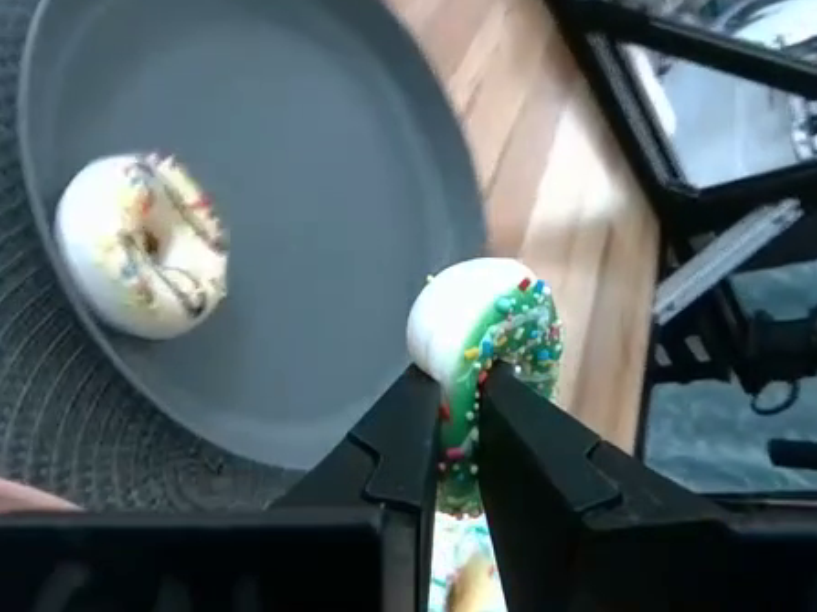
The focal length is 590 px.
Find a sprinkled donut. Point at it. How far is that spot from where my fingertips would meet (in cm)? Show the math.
Where the fingertips would meet: at (465, 396), depth: about 11.0 cm
Sprinkled donut: at (139, 231), depth: about 13.6 cm
Forward = object depth - fingertip depth = 13.6 - 11.0 = 2.6 cm
Right of the fingertips: about -7.3 cm
Down from the fingertips: about -3.3 cm
Straight-line distance = sqrt(forward^2 + right^2 + down^2) = sqrt(2.6^2 + (-7.3)^2 + (-3.3)^2) = 8.4 cm
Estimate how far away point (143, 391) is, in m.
0.151
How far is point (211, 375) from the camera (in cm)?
18.0
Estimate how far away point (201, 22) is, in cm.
19.9
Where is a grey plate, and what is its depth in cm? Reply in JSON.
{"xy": [229, 61], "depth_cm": 20.7}
